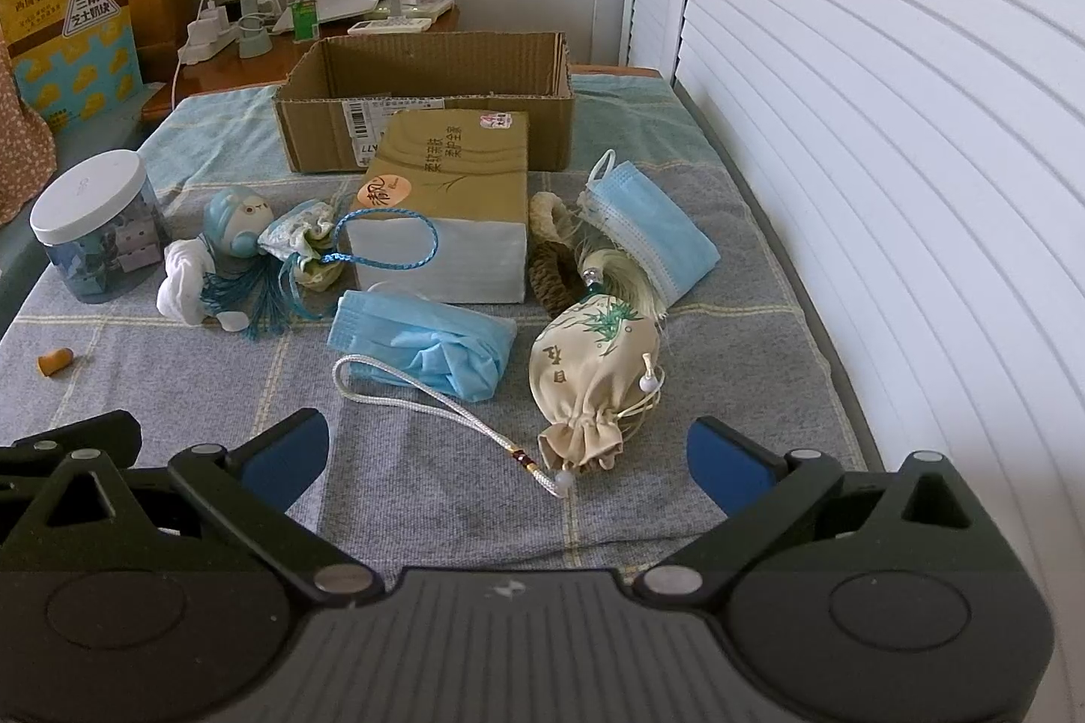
[request] how wide the blue face mask at pixel (455, 351) is? Give it in millimetres.
[reply] 37 millimetres
[request] the depth at the blue face mask at pixel (455, 351)? Give it in millimetres.
[reply] 256 millimetres
[request] Find the real distance, not the image one, between the blue face mask at pixel (455, 351) and the cardboard box at pixel (335, 104). Give it in millimetres.
[reply] 229 millimetres
[request] Longest side of the blue face mask at pixel (455, 351) — how long? Give it in millimetres.
[reply] 86 millimetres
[request] Can you tell how far the cardboard box at pixel (335, 104) is from the camera? Give it in millimetres.
[reply] 379 millimetres
